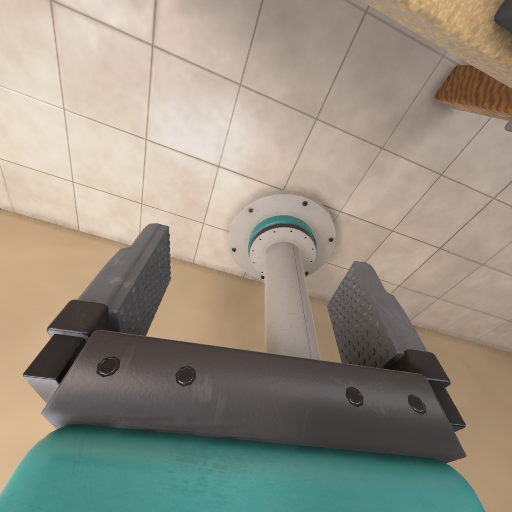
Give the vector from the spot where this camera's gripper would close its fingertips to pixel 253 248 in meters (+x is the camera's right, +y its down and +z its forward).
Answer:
(-0.013, -0.043, 0.973)

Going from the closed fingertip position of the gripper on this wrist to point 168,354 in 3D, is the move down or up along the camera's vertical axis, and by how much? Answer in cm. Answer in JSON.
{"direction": "down", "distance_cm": 1.7}

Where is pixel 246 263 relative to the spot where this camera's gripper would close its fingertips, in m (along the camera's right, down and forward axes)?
(-0.053, 0.033, 1.155)

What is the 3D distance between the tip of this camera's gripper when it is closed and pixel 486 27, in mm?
279

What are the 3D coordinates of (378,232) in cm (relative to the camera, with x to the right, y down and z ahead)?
(61.7, -11.8, 119.5)

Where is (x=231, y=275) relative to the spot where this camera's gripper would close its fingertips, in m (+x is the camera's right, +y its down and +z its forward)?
(-0.145, 0.106, 1.258)

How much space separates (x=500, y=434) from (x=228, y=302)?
1.552 m

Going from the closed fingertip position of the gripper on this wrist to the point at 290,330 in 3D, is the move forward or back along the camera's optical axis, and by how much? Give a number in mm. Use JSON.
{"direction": "forward", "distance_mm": 582}

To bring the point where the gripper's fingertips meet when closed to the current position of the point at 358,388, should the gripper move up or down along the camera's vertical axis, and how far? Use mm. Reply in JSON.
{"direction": "down", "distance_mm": 27}

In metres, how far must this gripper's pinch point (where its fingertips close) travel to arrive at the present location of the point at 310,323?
0.687

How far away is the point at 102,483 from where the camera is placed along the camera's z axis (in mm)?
40

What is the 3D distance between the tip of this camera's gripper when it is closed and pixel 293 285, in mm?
750

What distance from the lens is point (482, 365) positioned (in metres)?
1.594

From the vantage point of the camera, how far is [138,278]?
0.285 feet

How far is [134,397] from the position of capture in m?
0.051

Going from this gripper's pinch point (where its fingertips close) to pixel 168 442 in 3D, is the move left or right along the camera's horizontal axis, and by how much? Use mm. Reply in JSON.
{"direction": "left", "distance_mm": 19}

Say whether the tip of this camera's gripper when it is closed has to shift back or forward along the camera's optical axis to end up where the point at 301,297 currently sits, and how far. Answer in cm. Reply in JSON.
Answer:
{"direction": "forward", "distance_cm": 69.8}

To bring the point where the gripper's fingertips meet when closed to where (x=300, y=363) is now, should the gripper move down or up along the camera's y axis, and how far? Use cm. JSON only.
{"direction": "down", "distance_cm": 2.2}

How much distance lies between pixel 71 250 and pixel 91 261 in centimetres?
11.3

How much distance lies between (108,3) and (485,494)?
87.76 inches
